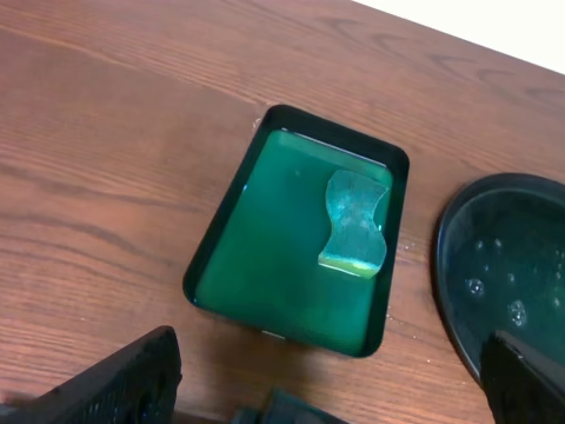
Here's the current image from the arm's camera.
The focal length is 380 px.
Looking at the green rectangular tray near x=259, y=282, how wide is it?

19.7 cm.

How far is the green sponge near x=353, y=253 to the green rectangular tray near x=259, y=282?

10.0 cm.

